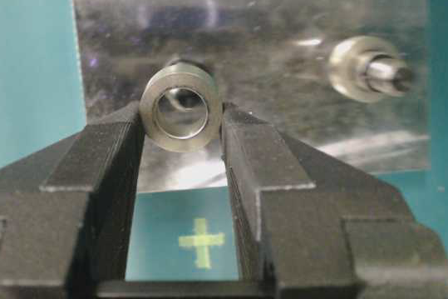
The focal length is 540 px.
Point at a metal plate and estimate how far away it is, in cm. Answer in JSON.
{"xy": [261, 16], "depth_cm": 22.6}
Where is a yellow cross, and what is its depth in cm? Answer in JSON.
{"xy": [200, 241], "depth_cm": 26.7}
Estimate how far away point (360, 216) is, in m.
0.081
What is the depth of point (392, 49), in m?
0.203
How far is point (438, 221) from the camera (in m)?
0.270
